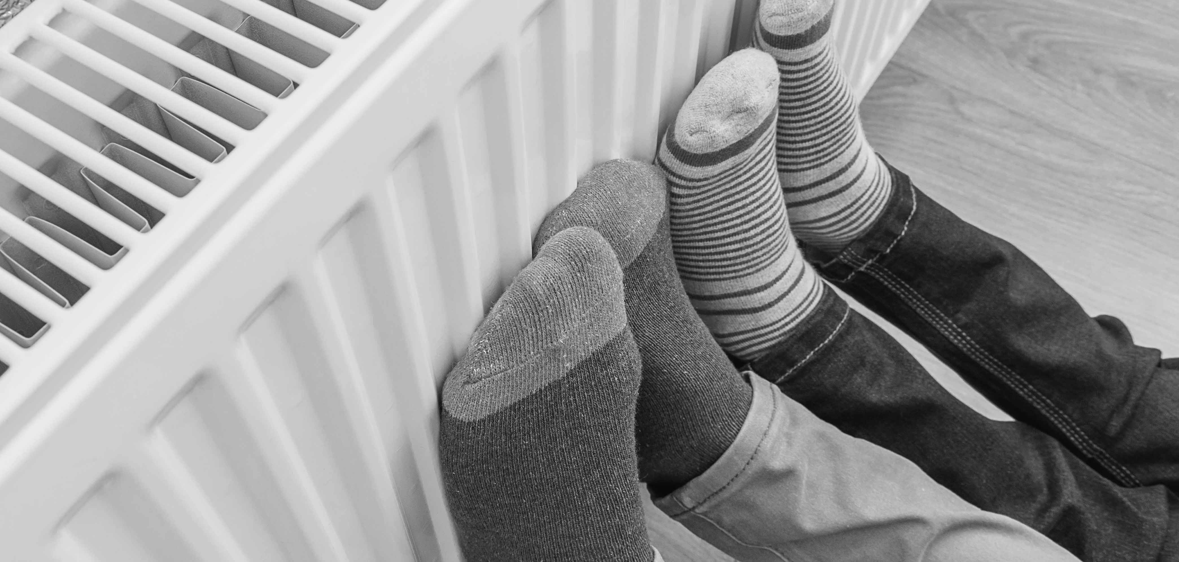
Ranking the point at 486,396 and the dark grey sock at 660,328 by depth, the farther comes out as the dark grey sock at 660,328.
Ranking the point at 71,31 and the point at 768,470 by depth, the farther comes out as the point at 768,470.
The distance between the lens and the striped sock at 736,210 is 983mm.
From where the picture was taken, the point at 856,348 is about 1034mm away.
